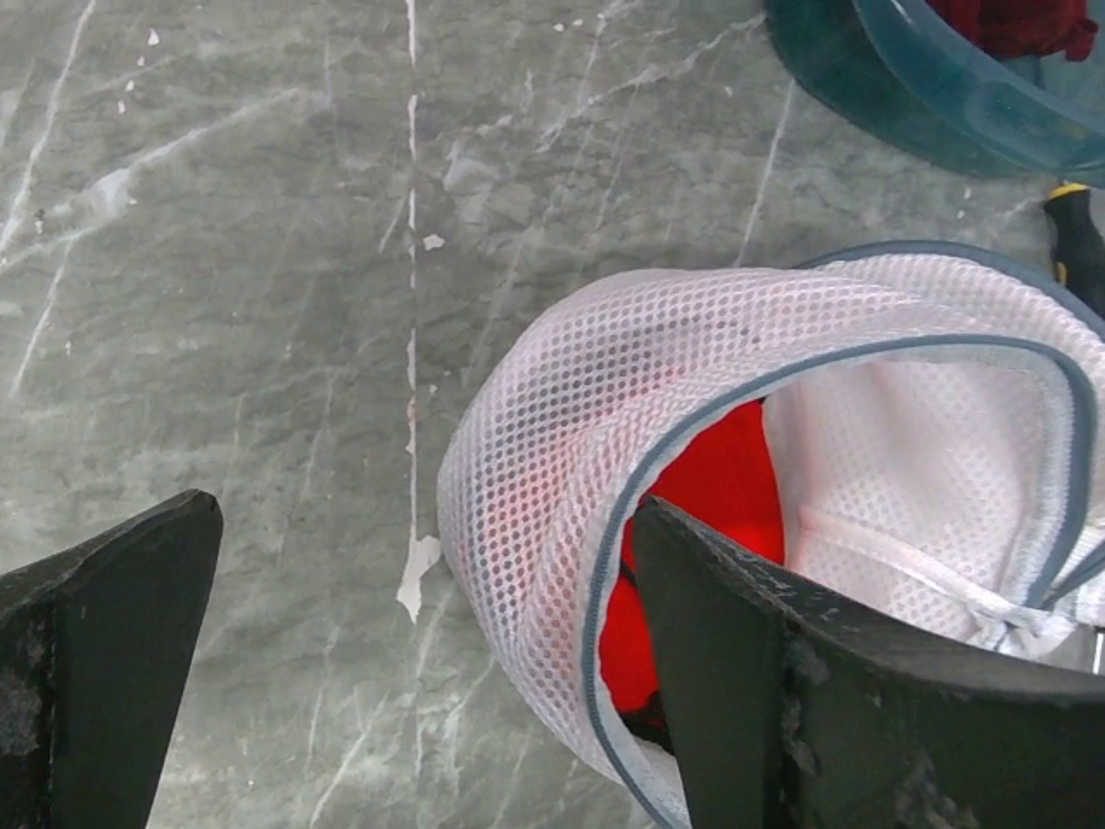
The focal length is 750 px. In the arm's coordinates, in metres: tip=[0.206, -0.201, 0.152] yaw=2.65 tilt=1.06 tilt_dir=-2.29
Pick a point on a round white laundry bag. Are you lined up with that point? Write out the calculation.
Round white laundry bag: pixel (966, 436)
Where the gripper would land if lowered straight down: (300, 508)
Offset right in the picture ≈ 0.188 m
Offset up in the picture ≈ 0.024 m
Picture right, in the arm's axes = (cos(yaw), sin(yaw)) = (cos(2.65), sin(2.65)) = (-0.882, 0.472)
Picture up, in the arm's axes = (-sin(yaw), cos(yaw)) = (-0.472, -0.882)
Move = offset right × picture right + offset up × picture up = 0.188 × (-0.882, 0.472) + 0.024 × (-0.472, -0.882) = (-0.177, 0.068) m
Goal = tip + move = (0.206, -0.201) + (-0.177, 0.068) = (0.029, -0.133) m
Distance to move = √((-0.177)² + 0.068²) = 0.190 m
Lined up (within 0.02 m)? 0.190 ≥ 0.02, so no
